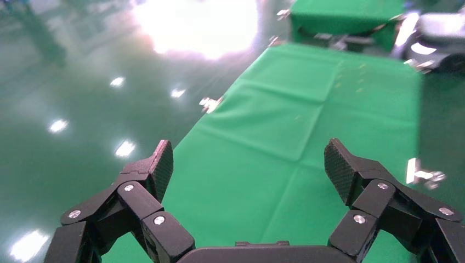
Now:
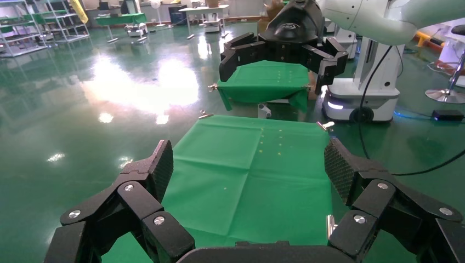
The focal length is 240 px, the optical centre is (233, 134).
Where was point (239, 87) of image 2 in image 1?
[315, 14]
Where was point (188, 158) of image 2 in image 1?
[259, 83]
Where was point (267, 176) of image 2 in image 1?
[344, 112]
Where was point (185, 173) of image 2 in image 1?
[255, 98]
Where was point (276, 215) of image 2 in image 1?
[352, 151]
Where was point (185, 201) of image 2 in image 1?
[256, 125]
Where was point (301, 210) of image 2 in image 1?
[381, 150]
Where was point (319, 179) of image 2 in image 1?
[403, 122]
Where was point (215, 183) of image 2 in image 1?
[287, 112]
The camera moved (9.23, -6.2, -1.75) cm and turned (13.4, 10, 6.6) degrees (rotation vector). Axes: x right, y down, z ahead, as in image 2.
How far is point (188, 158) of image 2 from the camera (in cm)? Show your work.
In image 1: (259, 83)
Lens distortion: small
With the camera's turn undone = (259, 83) rotated by (-13.4, -10, -6.6) degrees = (214, 140)
Disparity in x = 214 − 188 = 26 px
Pixels from centre = 214 − 233 = -19 px
Depth = (focal length × move right − pixels from centre × move ahead) / disparity = (240 × 9.23 − (-19) × (-1.75)) / 26 = (2215.2 − 33.25) / 26 = 2181.95 / 26 = 83.9 cm
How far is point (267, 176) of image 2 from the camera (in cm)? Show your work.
In image 1: (344, 112)
Lens distortion: small
With the camera's turn undone = (344, 112) rotated by (-13.4, -10, -6.6) degrees = (297, 158)
Disparity in x = 297 − 267 = 30 px
Pixels from centre = 297 − 233 = 64 px
Depth = (focal length × move right − pixels from centre × move ahead) / disparity = (240 × 9.23 − 64 × (-1.75)) / 30 = (2215.2 − (-112)) / 30 = 2327.2 / 30 = 77.6 cm
